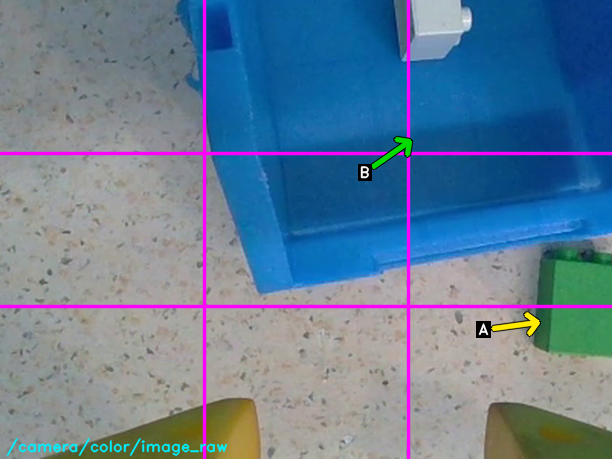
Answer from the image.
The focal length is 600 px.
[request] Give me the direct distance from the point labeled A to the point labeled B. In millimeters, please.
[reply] ~94 mm
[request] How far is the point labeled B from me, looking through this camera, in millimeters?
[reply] ~247 mm
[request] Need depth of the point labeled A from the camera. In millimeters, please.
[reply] ~244 mm
